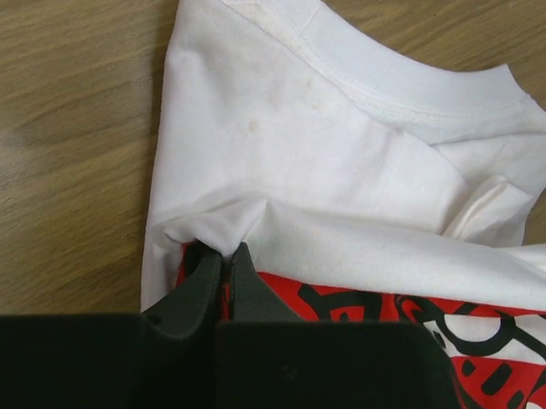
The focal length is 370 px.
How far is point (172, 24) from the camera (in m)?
0.138
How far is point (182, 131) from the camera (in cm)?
14.2
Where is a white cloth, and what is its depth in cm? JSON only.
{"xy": [366, 167], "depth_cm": 18.1}
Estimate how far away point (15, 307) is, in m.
0.132
